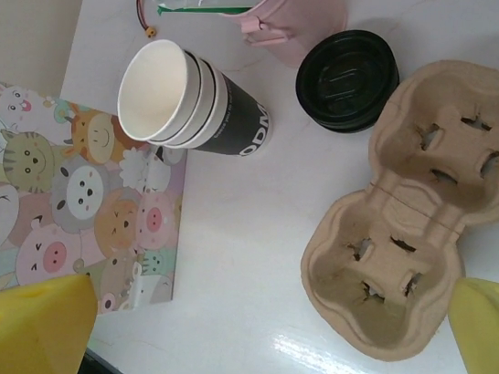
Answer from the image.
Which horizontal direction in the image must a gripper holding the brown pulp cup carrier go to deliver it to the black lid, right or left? left
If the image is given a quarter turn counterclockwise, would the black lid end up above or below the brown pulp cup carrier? below
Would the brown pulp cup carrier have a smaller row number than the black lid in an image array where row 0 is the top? no
